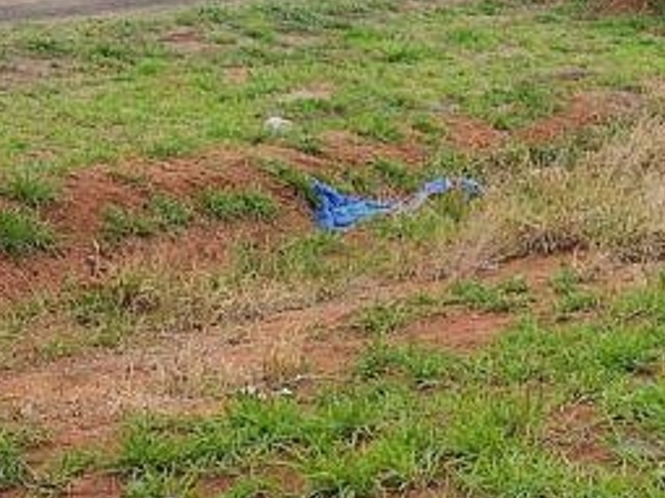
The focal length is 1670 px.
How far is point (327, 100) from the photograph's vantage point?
16065mm

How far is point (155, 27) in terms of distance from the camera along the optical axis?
18952 mm

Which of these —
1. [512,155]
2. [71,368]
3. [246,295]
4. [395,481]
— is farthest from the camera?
[512,155]

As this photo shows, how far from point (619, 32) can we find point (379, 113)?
6.62 meters

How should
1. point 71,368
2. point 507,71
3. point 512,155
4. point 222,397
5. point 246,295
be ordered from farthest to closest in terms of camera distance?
point 507,71, point 512,155, point 246,295, point 71,368, point 222,397

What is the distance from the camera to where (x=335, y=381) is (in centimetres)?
776

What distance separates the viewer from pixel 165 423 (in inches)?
277

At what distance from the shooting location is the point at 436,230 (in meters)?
12.1

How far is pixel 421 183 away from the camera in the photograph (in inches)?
576

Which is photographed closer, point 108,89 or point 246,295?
point 246,295

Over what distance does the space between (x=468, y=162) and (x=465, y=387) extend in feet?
25.8

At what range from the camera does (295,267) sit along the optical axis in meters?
11.6

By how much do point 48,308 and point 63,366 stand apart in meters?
1.65

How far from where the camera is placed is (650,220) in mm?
10767

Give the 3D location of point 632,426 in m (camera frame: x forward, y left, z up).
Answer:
(6.61, -1.14, -0.68)

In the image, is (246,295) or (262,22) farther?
(262,22)

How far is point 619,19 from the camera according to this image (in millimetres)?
22346

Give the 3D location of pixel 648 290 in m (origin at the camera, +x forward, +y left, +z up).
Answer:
(9.02, -1.64, -0.21)

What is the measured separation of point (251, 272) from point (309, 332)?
256 centimetres

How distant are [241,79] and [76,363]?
26.8 ft

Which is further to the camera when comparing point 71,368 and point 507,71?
point 507,71

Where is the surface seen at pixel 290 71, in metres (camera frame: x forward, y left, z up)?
(17.39, 0.43, 1.85)

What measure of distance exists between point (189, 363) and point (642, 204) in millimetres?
4190
